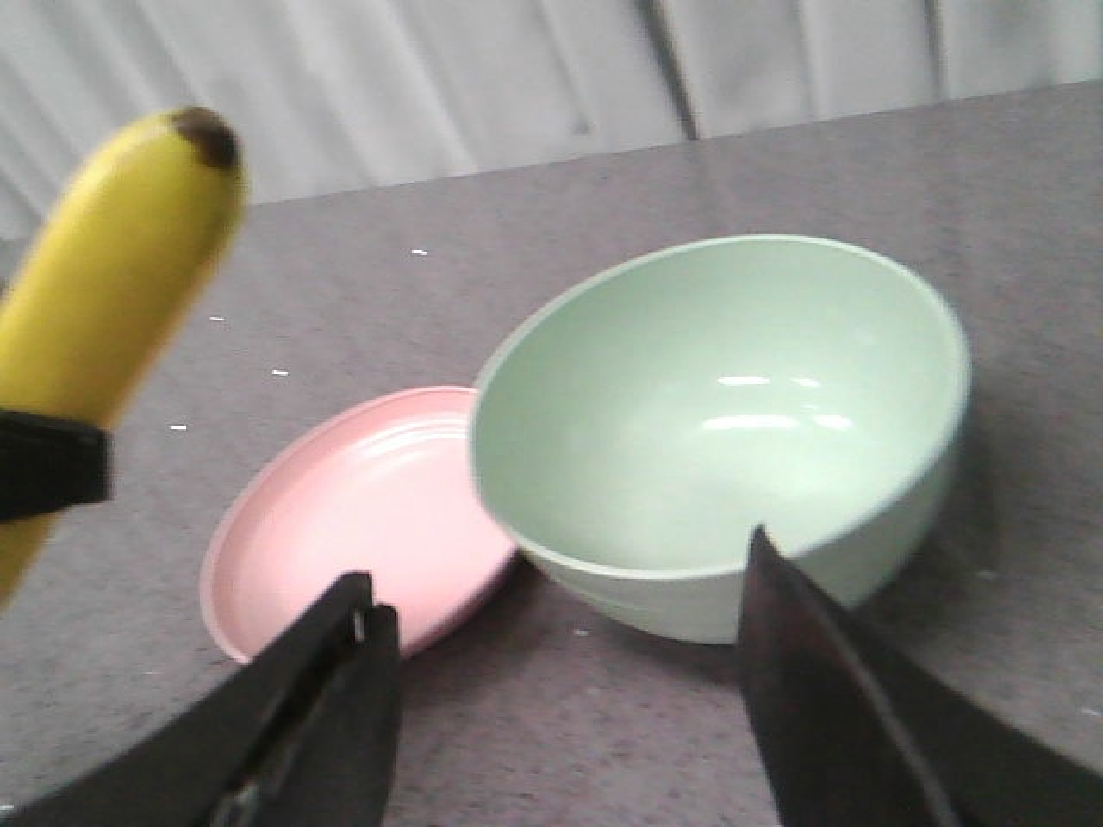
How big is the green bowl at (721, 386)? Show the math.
Physical span ≈ 18.9 cm
Edges: (473, 439), (955, 439)
Apparent span = 955 - 473 = 482 px
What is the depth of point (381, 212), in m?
0.853
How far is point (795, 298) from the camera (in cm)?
39.7
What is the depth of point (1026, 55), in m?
0.610
